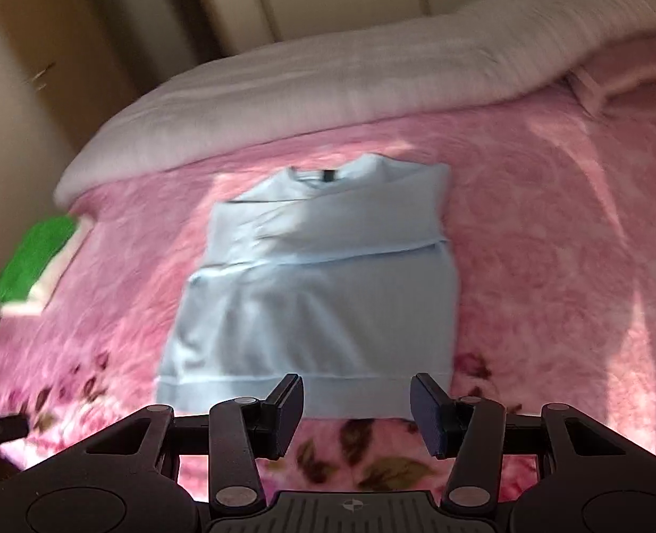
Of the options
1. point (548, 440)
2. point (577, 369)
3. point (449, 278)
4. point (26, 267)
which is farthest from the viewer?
point (26, 267)

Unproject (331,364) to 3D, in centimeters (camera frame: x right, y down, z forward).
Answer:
(0.4, 12.6, 50.0)

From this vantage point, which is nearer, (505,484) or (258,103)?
(505,484)

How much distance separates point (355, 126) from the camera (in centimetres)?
92.5

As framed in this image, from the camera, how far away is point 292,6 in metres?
1.937

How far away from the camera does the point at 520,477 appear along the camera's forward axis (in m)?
0.334

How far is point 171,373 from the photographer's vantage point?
562mm

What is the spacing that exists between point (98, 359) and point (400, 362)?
555 millimetres

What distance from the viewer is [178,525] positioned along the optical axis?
0.153ft

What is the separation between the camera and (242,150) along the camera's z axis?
1.010 meters

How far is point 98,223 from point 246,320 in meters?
0.722

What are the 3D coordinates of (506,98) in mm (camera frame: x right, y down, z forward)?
(413, -404, 804)

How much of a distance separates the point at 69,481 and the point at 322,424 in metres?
0.432

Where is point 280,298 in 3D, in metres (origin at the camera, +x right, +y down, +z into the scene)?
(-0.074, 0.050, 0.609)

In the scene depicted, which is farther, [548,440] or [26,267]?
[26,267]

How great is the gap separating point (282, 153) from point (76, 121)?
5.855 feet

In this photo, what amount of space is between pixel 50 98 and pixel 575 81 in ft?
7.939

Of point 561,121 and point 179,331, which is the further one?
point 561,121

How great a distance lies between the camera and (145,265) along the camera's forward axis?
2.652 feet

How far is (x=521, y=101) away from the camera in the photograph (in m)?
0.825

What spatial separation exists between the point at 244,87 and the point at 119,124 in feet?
1.619

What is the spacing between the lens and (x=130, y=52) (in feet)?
9.518

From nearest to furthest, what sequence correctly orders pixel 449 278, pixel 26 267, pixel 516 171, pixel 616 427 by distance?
pixel 616 427 < pixel 449 278 < pixel 516 171 < pixel 26 267
